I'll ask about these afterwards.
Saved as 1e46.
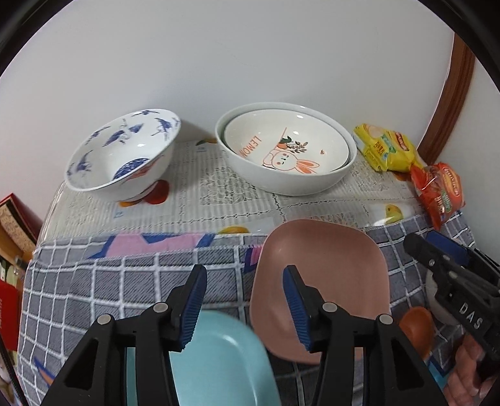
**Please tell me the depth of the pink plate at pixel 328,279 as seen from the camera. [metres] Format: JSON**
{"value_m": 0.186}

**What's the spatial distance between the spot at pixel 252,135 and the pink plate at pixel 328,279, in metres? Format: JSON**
{"value_m": 0.243}

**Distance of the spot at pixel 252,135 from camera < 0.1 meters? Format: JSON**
{"value": false}

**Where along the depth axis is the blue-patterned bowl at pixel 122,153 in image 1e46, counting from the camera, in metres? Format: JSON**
{"value_m": 0.280}

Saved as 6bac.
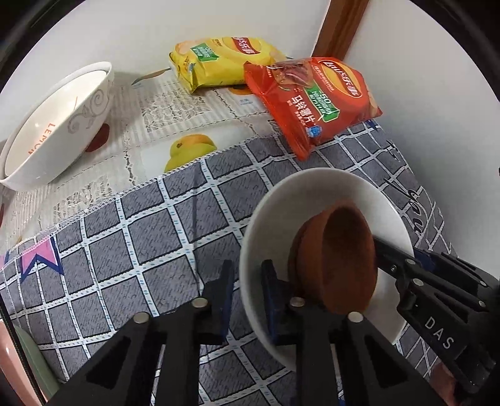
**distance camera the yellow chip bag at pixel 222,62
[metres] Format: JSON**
{"value_m": 0.174}

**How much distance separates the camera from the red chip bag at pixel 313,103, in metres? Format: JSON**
{"value_m": 0.152}

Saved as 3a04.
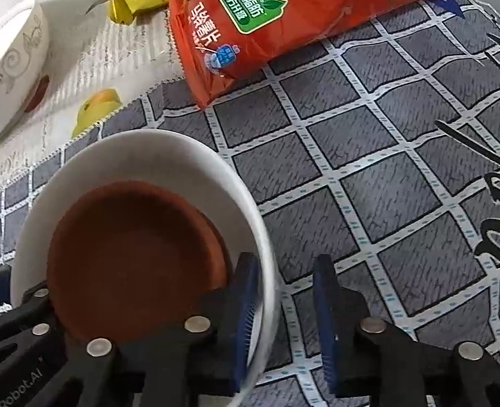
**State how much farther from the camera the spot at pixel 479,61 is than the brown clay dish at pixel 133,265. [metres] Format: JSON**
{"value_m": 0.034}

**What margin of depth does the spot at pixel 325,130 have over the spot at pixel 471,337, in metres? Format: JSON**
{"value_m": 0.056}

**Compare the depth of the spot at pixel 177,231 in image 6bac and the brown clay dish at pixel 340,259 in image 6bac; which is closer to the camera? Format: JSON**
{"value": "brown clay dish at pixel 340,259 in image 6bac"}

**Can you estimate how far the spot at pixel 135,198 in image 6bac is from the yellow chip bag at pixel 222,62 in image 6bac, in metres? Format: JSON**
{"value_m": 0.184}

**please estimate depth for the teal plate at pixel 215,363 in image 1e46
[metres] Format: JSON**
{"value_m": 0.122}

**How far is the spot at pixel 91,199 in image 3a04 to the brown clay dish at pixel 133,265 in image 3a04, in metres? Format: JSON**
{"value_m": 0.030}

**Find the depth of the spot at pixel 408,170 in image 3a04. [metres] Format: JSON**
{"value_m": 0.138}

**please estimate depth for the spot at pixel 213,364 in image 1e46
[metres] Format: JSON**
{"value_m": 0.122}

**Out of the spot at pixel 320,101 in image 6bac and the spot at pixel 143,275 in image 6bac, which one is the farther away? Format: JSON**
{"value": "spot at pixel 320,101 in image 6bac"}

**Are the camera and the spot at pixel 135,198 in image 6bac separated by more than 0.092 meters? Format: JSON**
{"value": true}

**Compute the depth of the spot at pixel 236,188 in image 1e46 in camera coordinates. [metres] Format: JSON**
{"value_m": 0.272}

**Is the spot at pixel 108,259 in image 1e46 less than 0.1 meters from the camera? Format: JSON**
{"value": false}

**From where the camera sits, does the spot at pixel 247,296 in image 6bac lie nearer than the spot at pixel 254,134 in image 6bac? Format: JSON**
{"value": true}

